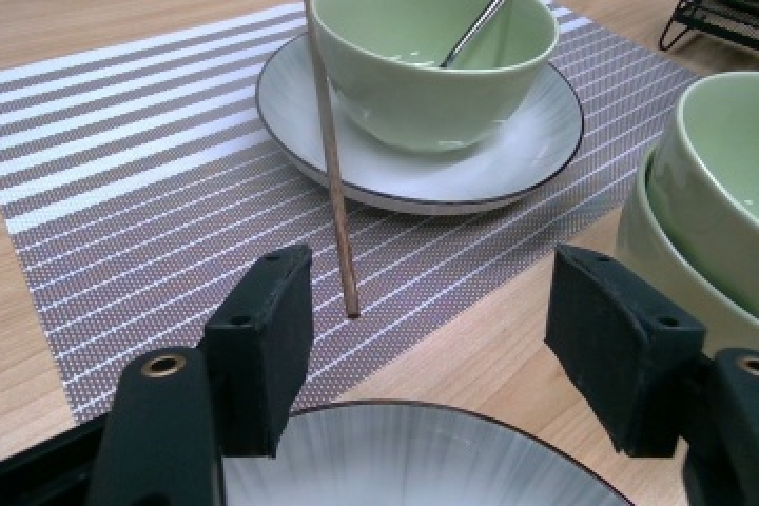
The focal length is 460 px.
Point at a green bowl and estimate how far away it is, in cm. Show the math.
Location: (433, 110)
Endpoints: (329, 75), (534, 75)
Apparent size = 534 - 329 = 205 px
True size ≈ 9.5 cm
Depth = focal length * true size / apparent size = 460 * 9.5 / 205 = 21.3 cm
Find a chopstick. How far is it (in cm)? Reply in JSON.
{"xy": [327, 121], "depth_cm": 25.9}
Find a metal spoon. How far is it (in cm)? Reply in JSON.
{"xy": [460, 45], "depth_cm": 25.7}
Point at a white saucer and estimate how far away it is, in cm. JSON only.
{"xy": [464, 182], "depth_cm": 24.7}
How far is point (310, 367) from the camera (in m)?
0.181
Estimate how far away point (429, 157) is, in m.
0.254
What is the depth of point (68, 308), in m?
0.189
